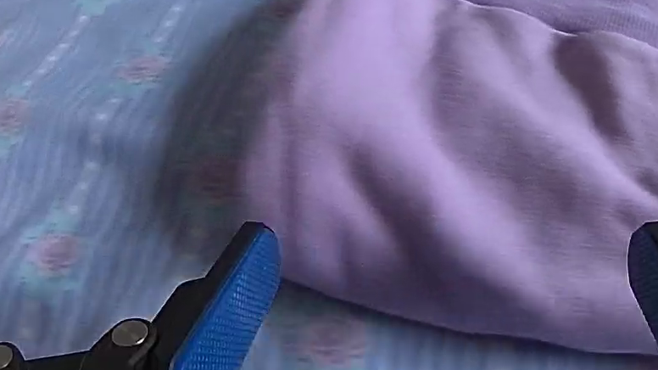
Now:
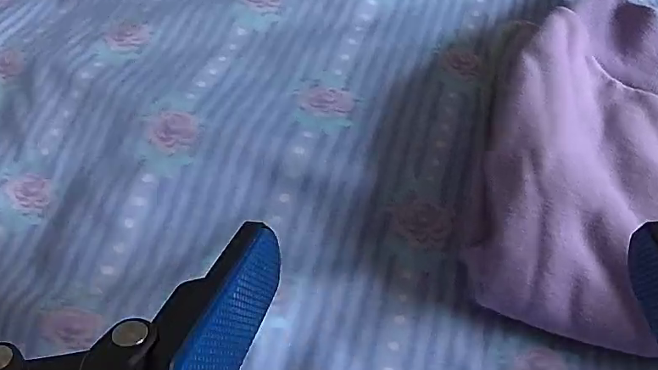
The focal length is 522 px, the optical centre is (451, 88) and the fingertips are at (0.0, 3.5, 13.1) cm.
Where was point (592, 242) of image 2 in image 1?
[359, 184]
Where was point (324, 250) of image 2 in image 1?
[119, 214]
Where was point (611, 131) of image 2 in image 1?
[441, 56]
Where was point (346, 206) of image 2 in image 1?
[139, 167]
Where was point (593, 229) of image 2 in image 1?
[358, 168]
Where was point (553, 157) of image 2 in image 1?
[307, 86]
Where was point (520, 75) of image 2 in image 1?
[305, 4]
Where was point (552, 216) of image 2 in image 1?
[300, 154]
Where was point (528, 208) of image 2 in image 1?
[271, 147]
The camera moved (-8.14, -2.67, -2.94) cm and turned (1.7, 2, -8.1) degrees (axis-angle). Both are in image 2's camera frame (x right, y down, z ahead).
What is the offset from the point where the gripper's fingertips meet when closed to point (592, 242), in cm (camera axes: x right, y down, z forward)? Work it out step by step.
In image 1: (359, 184)
Lens distortion: small
Without the rotation = (359, 184) rotated by (-1.7, -2, 8.1) degrees = (326, 185)
Shift in x = 326 - 592 = -266 px
Pixels from centre = 326 - 451 = -125 px
Depth = (focal length · move right - pixels from centre · move ahead) / shift = (522 · (-8.14) - (-125) · (-2.94)) / (-266) = (-4249.08 - 367.5) / (-266) = -4616.58 / (-266) = 17.4 cm
Right of the camera ≈ 5.0 cm
Down from the camera ≈ 5.5 cm
From the fingertips = (right, down, depth) - fingertips = (5.0, 5.5, 17.4) - (0.0, 3.5, 13.1) = (5.0, 2.0, 4.3) cm
Would the fingertips close on that exact spot? no
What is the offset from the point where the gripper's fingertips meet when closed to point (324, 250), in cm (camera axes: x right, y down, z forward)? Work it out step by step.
In image 1: (119, 214)
Lens distortion: too large to triangulate
Depth ≈ 17.3 cm
Right of the camera ≈ -4.4 cm
Down from the camera ≈ 5.7 cm
From the fingertips = (right, down, depth) - fingertips = (-4.4, 5.7, 17.3) - (0.0, 3.5, 13.1) = (-4.4, 2.2, 4.2) cm
Would the fingertips close on that exact spot? no
